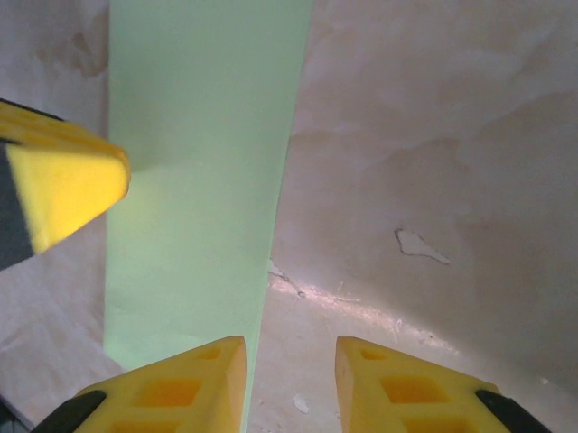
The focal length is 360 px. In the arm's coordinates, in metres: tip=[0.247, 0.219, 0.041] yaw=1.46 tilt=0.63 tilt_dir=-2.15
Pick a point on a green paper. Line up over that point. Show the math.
Green paper: at (205, 71)
Going straight down, the gripper lands at: (341, 311)
Offset right in the picture ≈ -0.055 m
Offset up in the picture ≈ 0.082 m
Picture right, in the arm's axes = (cos(yaw), sin(yaw)) = (cos(1.46), sin(1.46)) = (0.111, 0.994)
Picture up, in the arm's axes = (-sin(yaw), cos(yaw)) = (-0.994, 0.111)
Move = offset right · picture right + offset up · picture up = -0.055 · (0.111, 0.994) + 0.082 · (-0.994, 0.111) = (-0.088, -0.046) m
Target = tip + move = (0.247, 0.219) + (-0.088, -0.046) = (0.159, 0.173) m
Distance to move = √((-0.088)² + (-0.046)²) = 0.099 m
Lined up before moving (within 0.02 m)? 0.099 ≥ 0.02, so no
